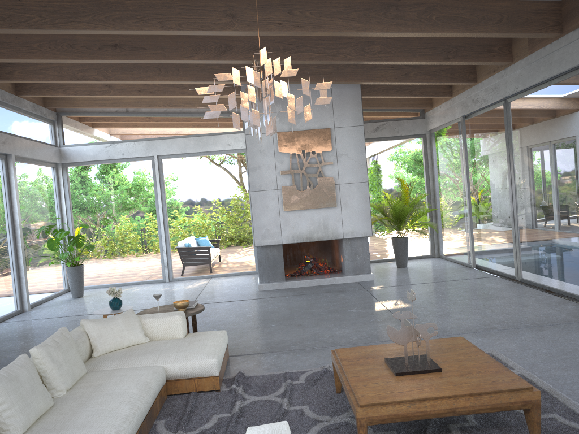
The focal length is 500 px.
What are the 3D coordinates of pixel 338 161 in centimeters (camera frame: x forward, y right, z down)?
(861, 85, -95)

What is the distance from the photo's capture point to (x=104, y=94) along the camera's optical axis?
29.1ft

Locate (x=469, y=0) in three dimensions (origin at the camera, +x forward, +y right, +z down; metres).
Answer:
(5.65, 2.03, -2.44)

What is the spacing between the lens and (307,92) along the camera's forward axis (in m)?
3.06

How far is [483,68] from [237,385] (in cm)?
622

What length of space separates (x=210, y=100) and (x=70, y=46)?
4.58 meters

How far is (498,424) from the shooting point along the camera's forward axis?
3136 mm

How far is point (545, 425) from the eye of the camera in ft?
10.1

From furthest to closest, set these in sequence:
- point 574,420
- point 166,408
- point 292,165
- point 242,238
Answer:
1. point 242,238
2. point 292,165
3. point 166,408
4. point 574,420

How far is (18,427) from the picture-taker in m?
2.83

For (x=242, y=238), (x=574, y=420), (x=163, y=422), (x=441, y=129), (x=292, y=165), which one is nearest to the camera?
(x=574, y=420)

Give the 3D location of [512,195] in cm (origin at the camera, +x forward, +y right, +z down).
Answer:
(755, 336, -32)

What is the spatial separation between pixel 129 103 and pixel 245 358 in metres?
6.80

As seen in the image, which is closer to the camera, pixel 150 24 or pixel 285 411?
pixel 285 411

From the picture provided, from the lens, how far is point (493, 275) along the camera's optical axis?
26.9 ft

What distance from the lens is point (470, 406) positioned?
110 inches

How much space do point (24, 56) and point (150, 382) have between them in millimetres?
5070

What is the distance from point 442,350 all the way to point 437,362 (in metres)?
0.27

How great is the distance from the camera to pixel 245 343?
548 centimetres

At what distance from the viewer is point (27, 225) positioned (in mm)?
9060

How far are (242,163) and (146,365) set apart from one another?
7.00m

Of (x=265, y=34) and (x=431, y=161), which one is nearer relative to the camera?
(x=265, y=34)

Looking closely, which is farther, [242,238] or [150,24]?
[242,238]
